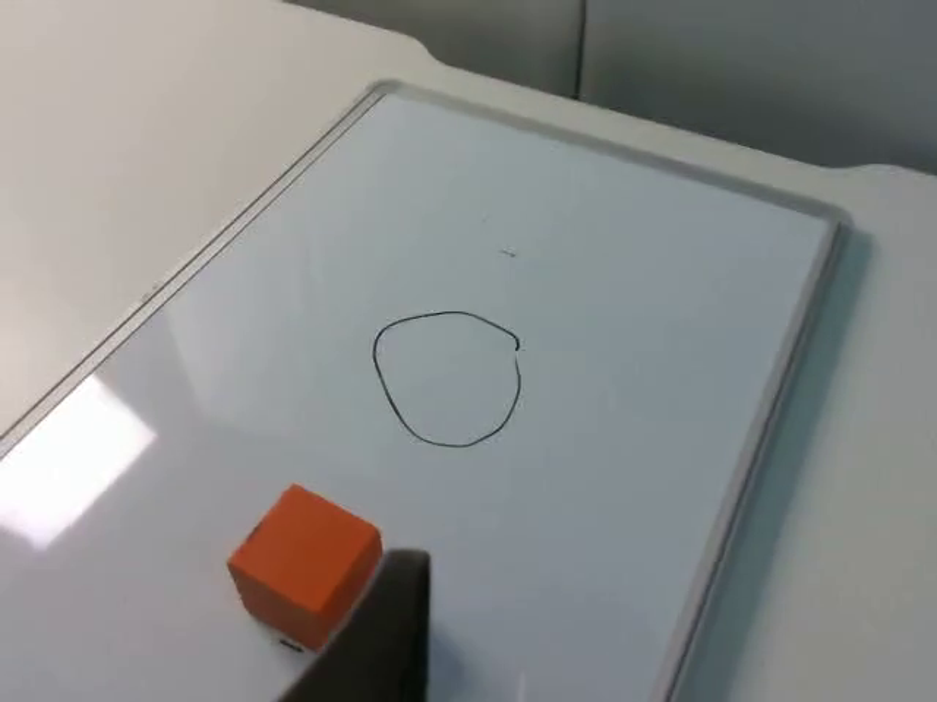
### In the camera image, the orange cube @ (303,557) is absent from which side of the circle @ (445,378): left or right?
right

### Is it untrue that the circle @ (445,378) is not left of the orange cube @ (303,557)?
no

